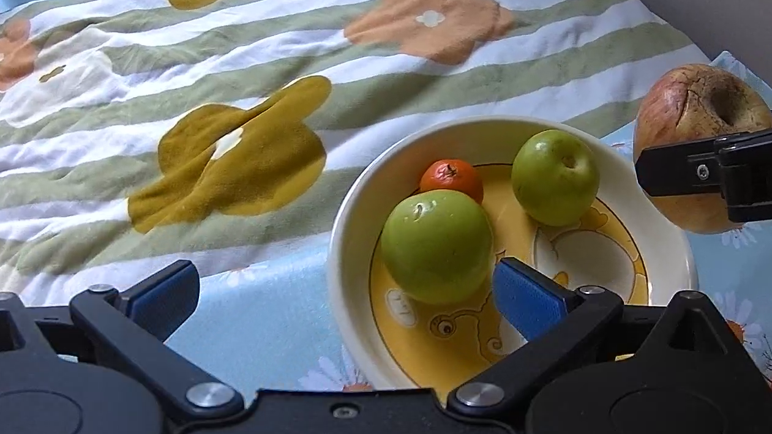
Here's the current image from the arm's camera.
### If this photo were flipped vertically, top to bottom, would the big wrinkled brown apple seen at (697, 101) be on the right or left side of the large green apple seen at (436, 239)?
right

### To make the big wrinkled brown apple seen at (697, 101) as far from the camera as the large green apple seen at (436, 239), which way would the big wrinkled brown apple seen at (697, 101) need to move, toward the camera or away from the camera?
away from the camera

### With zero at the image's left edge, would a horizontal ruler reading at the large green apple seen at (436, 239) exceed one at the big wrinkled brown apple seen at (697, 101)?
no

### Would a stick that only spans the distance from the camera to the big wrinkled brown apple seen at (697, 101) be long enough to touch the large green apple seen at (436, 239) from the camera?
no

